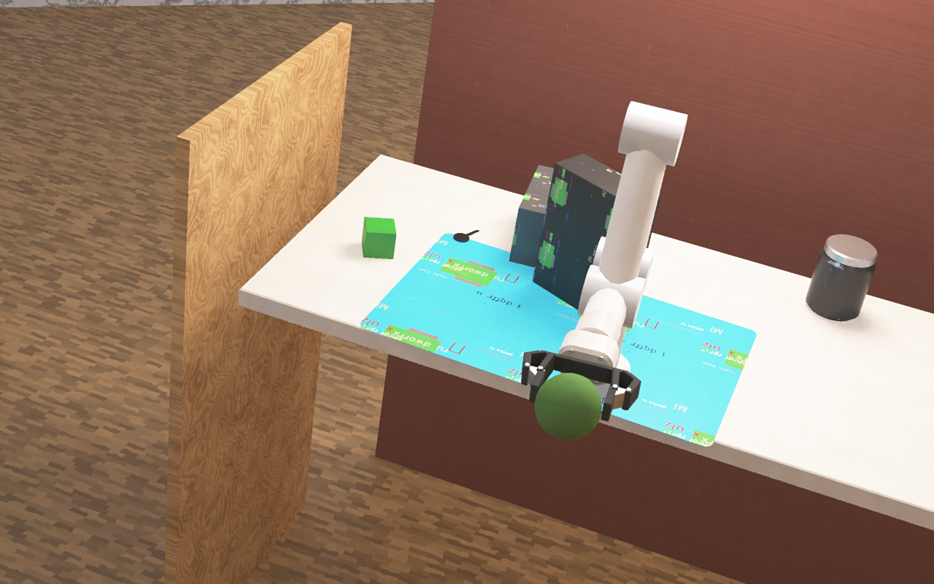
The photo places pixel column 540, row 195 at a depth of 2.00 meters.
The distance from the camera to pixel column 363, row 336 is 1.81 meters.
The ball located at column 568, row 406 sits 1.39 meters from the camera.
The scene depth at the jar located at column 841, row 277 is 1.95 meters.
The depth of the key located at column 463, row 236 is 2.05 meters.
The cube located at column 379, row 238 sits 1.95 meters from the camera.
